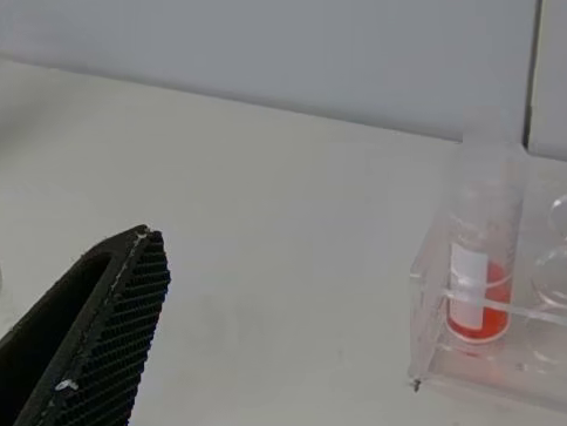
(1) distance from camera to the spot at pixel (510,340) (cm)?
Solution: 32.8 cm.
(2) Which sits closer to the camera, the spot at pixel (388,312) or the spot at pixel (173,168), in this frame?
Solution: The spot at pixel (388,312).
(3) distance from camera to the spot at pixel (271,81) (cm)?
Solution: 51.3 cm.
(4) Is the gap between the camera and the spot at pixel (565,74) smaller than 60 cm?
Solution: Yes.
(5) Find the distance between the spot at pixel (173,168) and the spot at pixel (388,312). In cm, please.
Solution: 17.7 cm.
